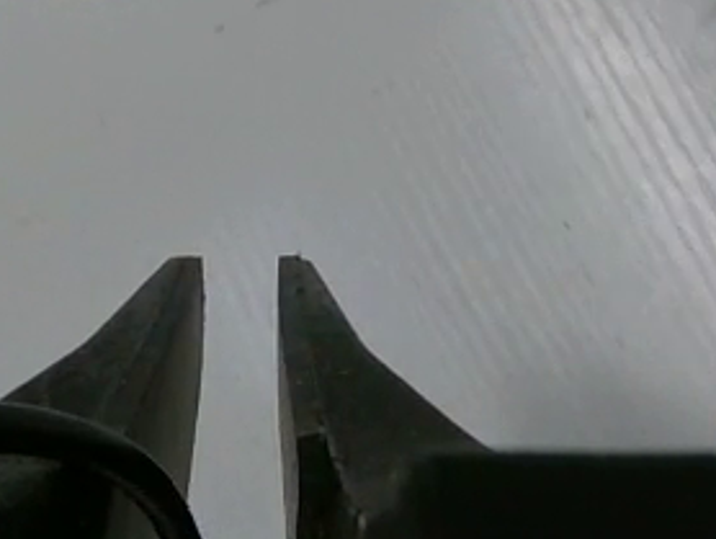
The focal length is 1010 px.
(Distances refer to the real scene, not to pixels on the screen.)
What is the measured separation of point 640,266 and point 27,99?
21.4cm

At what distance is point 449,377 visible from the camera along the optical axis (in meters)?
0.26

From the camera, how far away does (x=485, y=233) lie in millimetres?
260

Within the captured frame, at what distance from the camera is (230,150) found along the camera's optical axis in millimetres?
299

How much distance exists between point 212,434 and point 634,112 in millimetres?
144

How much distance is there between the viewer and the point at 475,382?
0.26 metres

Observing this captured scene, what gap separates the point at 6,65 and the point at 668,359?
243 mm

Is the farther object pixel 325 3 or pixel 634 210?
pixel 325 3

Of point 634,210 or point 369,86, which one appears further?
point 369,86

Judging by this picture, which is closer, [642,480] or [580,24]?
[642,480]

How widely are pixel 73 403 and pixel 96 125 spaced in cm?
25.1

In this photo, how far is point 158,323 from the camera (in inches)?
4.39

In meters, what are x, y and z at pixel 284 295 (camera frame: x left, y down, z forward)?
(0.009, 0.003, 0.126)

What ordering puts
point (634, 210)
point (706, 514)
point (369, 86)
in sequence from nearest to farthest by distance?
point (706, 514), point (634, 210), point (369, 86)

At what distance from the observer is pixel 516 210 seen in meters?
0.26

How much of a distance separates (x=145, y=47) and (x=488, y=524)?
1.001ft

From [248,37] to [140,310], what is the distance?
0.651ft

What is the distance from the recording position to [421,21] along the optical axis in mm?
274

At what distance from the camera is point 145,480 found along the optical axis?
0.09 m

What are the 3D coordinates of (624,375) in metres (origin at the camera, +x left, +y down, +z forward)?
(-0.060, 0.023, 0.241)

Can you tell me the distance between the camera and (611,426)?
0.793 ft

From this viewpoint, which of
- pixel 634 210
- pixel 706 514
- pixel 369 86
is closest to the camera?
pixel 706 514

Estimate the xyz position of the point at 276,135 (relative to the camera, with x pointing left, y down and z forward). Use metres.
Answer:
(0.024, -0.039, 0.292)
